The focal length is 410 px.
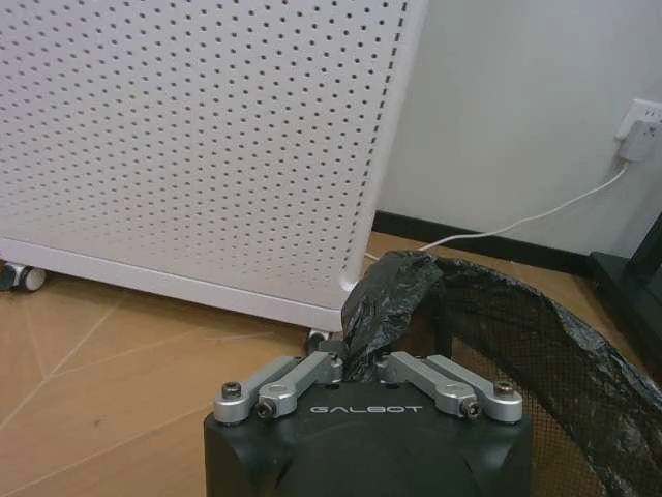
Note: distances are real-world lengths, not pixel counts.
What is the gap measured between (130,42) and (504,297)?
1.541 ft

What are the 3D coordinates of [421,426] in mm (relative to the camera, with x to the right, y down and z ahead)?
(30, 58, 136)

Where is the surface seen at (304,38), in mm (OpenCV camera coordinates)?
(-30, -229, 432)

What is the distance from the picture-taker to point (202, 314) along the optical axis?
0.69m

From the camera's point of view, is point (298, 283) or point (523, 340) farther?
point (298, 283)

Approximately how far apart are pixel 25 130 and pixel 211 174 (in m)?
0.25

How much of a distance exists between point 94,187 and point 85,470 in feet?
1.14

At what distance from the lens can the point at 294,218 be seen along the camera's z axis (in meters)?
0.54

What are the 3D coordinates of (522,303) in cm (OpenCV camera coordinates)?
(12.1, 3.2, 25.9)

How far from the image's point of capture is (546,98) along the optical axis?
883 millimetres

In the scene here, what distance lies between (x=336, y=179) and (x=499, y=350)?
300mm

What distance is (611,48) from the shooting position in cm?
82.3

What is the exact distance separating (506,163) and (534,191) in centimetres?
10.3

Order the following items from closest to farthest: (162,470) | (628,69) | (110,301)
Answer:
1. (162,470)
2. (110,301)
3. (628,69)

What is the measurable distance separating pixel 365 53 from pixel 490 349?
1.076ft

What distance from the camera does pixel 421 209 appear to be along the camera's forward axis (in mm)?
1043

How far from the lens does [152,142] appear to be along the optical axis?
20.02 inches

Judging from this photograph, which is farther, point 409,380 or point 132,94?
point 132,94

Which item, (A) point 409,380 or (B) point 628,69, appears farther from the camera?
(B) point 628,69

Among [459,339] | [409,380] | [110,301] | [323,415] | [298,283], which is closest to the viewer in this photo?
[323,415]

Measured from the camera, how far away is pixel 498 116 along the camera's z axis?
2.994ft

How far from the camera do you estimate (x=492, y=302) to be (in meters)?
0.27

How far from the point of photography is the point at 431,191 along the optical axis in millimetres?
1017
